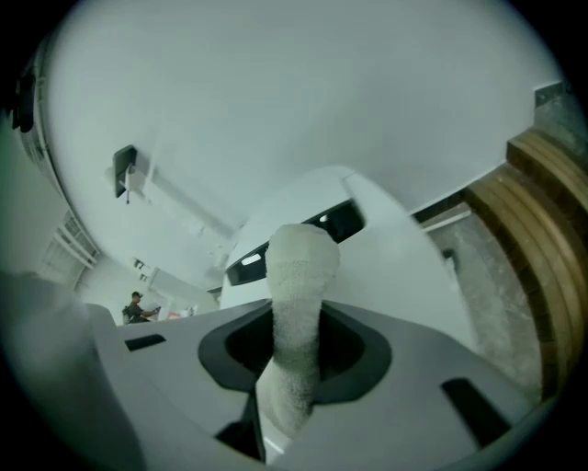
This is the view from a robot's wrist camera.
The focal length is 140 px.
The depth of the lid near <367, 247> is 14 cm.
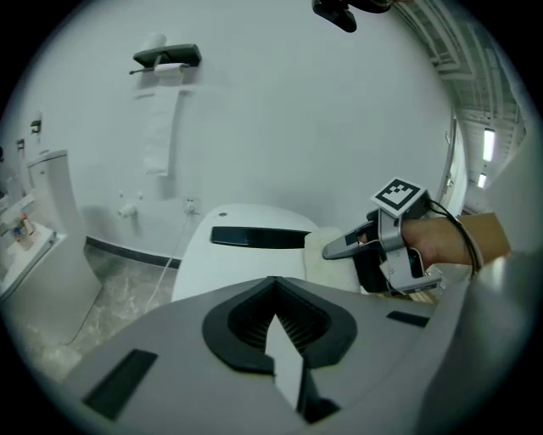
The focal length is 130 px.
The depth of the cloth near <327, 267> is 21 cm.
